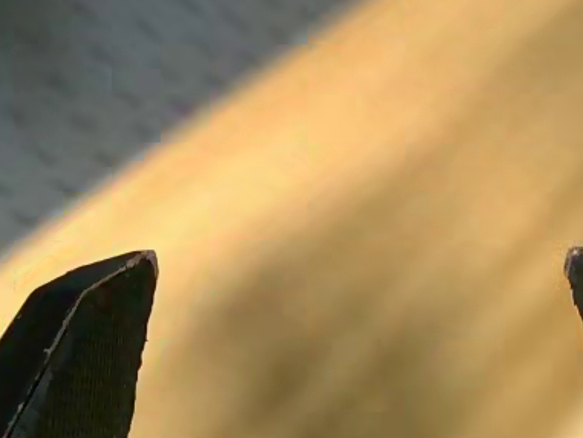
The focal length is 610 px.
Is the surface at x=502, y=150 nearer to the camera than the surface at x=268, y=431, or the other way round?
The surface at x=268, y=431

What distance is the surface at x=334, y=274 from the camera at? Measure in cm.
26 cm

What's the depth to the surface at x=75, y=296? Measure in cm.
8 cm

How far apart, point to point, are the surface at x=334, y=274 and the surface at x=75, y=296? Measure in cm.
19 cm

Is the surface at x=293, y=379 less than 40 cm from the camera?
Yes

